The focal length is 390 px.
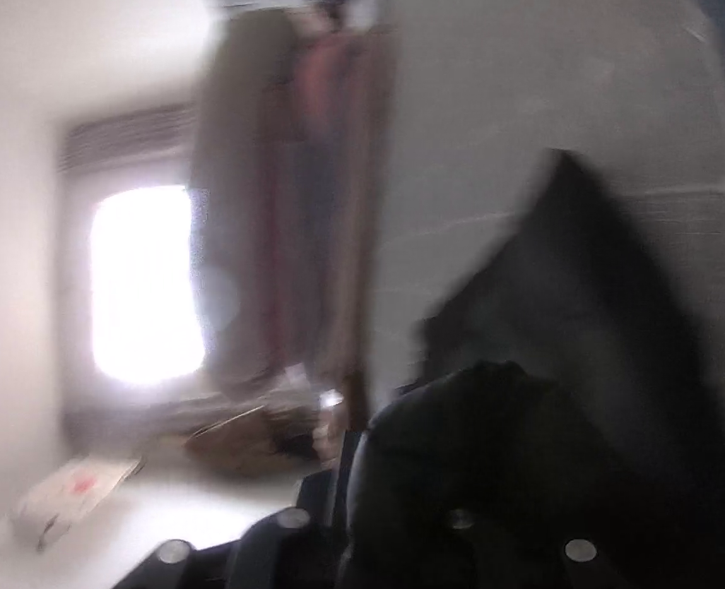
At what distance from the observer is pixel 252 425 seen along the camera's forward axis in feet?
8.030

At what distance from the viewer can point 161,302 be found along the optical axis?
2.584 metres

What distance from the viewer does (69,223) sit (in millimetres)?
2520

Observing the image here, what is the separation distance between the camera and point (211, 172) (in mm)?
758

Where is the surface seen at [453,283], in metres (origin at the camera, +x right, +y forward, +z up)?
(0.098, 0.417, 0.013)

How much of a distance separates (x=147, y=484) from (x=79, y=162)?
2636 mm

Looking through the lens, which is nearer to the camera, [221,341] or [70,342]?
[221,341]

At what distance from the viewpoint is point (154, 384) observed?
100.74 inches

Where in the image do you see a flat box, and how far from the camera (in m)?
(70, 489), 1.636 m

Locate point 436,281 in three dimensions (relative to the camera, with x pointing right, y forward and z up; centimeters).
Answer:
(9.2, 47.7, 1.7)

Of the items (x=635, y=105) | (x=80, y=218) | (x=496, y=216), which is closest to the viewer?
(x=635, y=105)

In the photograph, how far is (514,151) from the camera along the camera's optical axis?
279mm

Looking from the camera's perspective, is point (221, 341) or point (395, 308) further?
point (221, 341)

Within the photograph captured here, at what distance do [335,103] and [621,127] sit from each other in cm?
69.7

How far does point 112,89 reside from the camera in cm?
216.2

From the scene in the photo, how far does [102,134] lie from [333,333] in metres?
3.021

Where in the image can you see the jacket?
[435,495]

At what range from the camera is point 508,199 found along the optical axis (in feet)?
0.974

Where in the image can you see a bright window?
(145, 286)

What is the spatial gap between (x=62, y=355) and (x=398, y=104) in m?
3.231
